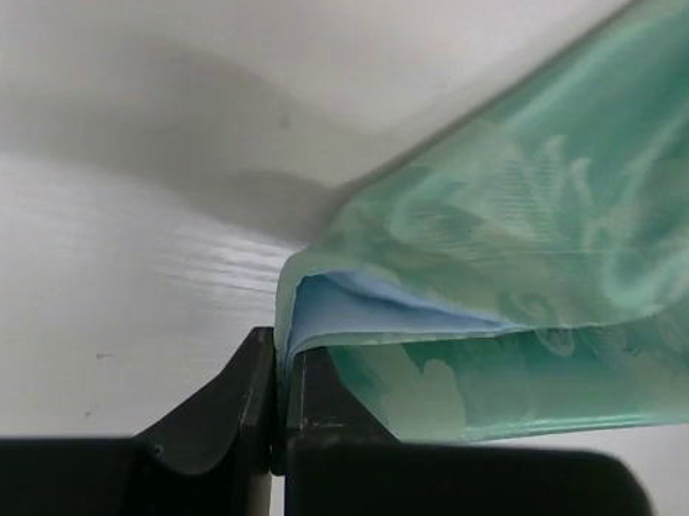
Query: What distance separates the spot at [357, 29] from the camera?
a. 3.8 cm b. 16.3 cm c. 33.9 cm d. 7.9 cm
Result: b.
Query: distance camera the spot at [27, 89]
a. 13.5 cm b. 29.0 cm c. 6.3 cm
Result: a.
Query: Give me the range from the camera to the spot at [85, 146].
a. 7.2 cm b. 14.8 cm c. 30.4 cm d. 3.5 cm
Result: b.
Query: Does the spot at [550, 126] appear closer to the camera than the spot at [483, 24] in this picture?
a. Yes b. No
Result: b.
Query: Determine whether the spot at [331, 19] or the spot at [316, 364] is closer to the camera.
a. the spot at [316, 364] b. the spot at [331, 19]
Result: a.
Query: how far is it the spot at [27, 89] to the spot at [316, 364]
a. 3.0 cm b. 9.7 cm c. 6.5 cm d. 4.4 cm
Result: b.
